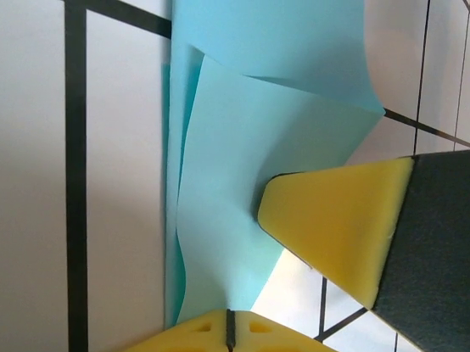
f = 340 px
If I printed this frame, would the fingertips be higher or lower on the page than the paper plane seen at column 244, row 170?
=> Lower
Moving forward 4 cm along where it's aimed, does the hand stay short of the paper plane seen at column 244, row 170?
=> No
